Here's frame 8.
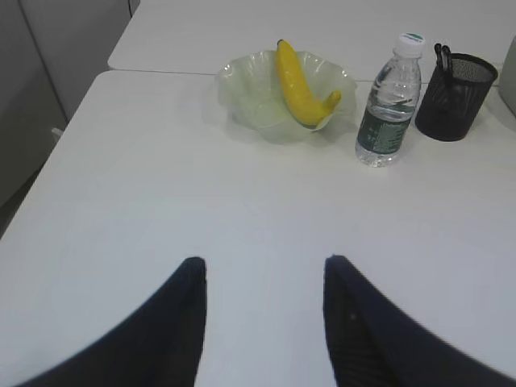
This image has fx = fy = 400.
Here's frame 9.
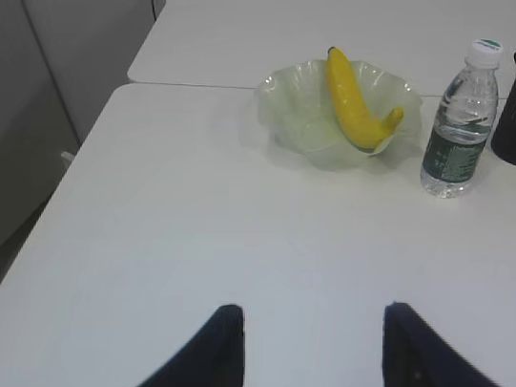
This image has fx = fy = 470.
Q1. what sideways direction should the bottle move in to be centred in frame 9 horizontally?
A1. left

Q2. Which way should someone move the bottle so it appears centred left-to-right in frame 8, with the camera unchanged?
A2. left

